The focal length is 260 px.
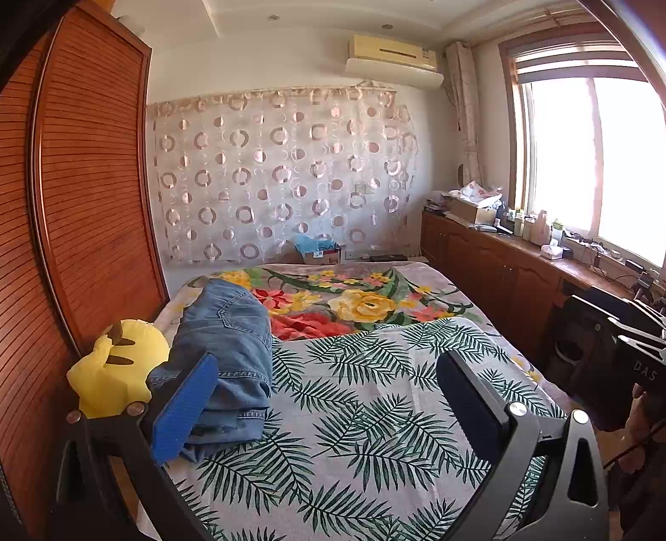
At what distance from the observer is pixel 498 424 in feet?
0.199

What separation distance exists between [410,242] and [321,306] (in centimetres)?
141.1

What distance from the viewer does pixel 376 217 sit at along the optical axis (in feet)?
7.072

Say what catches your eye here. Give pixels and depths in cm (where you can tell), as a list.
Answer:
- blue denim pants (231, 356)
- floral blanket (354, 301): 120.7 cm
- wooden wardrobe (87, 208)
- cardboard box (320, 253): 199.5 cm
- yellow plush toy (117, 364): 45.4 cm
- low wooden cabinet (503, 271): 137.7 cm

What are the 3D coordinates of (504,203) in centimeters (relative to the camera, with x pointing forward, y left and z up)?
(166.5, -132.3, 52.4)

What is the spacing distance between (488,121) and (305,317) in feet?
6.805

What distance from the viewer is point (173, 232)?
187.2 cm

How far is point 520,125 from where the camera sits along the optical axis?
4.495 ft

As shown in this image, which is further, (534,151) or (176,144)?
(176,144)

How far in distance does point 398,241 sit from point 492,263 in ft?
3.058

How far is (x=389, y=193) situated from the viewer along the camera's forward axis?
2.099 meters

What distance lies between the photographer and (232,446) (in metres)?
0.283

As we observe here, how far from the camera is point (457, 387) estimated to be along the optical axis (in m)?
0.090

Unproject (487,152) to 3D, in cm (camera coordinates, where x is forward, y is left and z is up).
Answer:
(173.9, -127.6, 98.7)

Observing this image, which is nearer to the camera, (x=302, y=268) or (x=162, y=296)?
(x=162, y=296)

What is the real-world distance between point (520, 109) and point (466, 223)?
1.087m

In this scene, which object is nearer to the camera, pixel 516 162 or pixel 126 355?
pixel 126 355

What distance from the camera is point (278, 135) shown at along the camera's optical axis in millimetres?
1797
